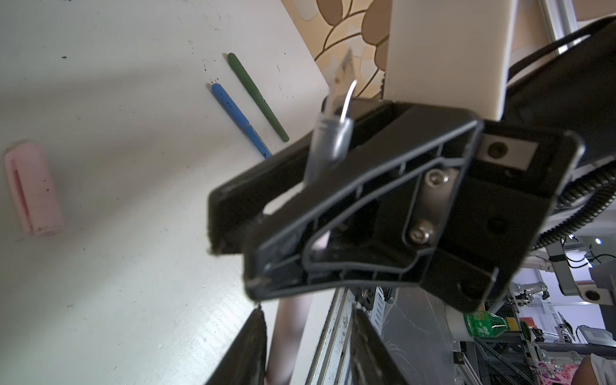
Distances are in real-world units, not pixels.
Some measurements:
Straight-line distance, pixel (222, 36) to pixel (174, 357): 36.9 centimeters.
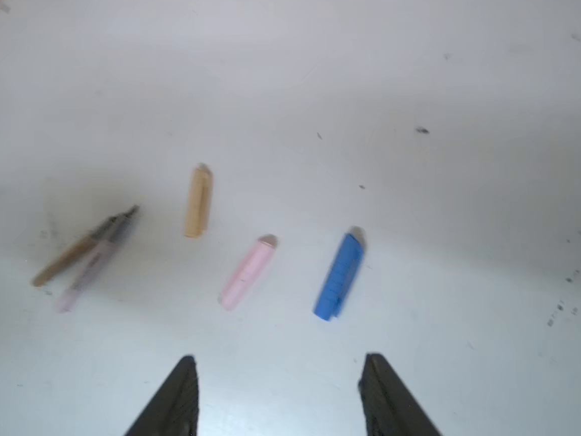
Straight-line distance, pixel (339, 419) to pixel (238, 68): 28.4 centimeters.
